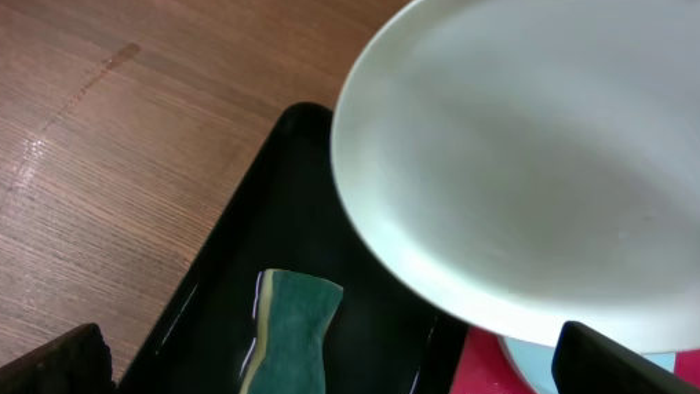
Q1. Which one's nearer, the plate at (553, 163) or the black tray at (207, 285)?
(1) the plate (2) the black tray
A1. 1

Q2. Which is at less depth: the green-and-yellow sponge at (291, 347) or the spot at (533, 312)?
(1) the spot at (533, 312) (2) the green-and-yellow sponge at (291, 347)
A2. 1

Q3. depth from camera for the spot at (206, 153)
(1) 1.3 inches (2) 2.7 inches (3) 13.1 inches (4) 6.0 inches
A3. 3

Q4. Which one is closer to the lens, the spot at (166, 212) or the spot at (207, 72), in this image?
(1) the spot at (166, 212) (2) the spot at (207, 72)
A4. 1

Q5. Looking at this photo, what's the depth of the spot at (656, 69)?
(1) 6.5 inches (2) 4.3 inches (3) 2.8 inches (4) 1.8 inches
A5. 1

Q6. Is the camera closer to the spot at (429, 68) than to the spot at (106, 19)?
(1) Yes (2) No
A6. 1

